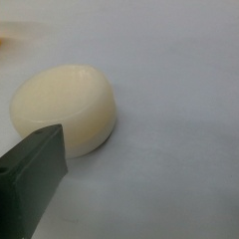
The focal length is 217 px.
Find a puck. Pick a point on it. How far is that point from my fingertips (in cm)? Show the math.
Where the fingertips would meet: pixel (156, 136), depth ≈ 11.2 cm
Puck: pixel (64, 109), depth ≈ 12.9 cm
Ahead = object depth − fingertip depth = 12.9 − 11.2 = 1.7 cm
Right of the fingertips ≈ -5.4 cm
Down from the fingertips ≈ -1.5 cm
Distance = √(ahead² + right² + down²) = √(1.7² + (-5.4)² + (-1.5)²) = 5.9 cm
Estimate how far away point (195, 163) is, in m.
0.136
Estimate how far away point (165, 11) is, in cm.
29.3
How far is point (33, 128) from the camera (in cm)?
12.5
